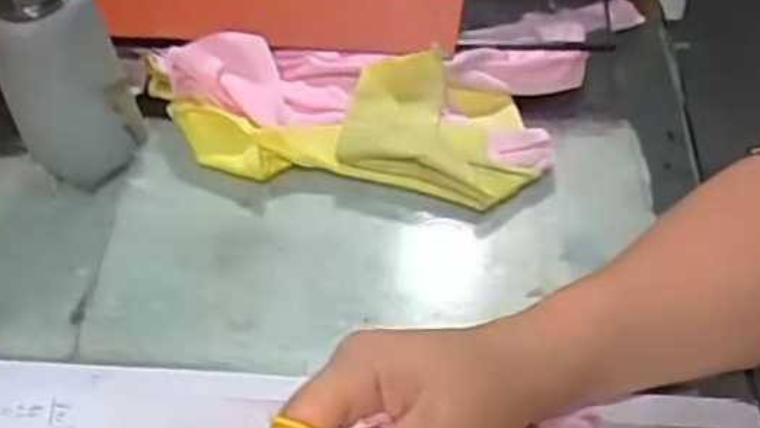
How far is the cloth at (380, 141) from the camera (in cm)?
48.4
